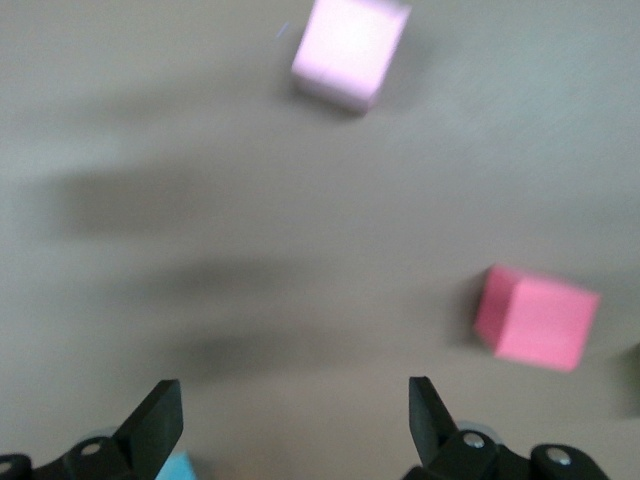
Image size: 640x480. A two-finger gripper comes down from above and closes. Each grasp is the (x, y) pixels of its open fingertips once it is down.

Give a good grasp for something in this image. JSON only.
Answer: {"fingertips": [[520, 361], [537, 263]]}

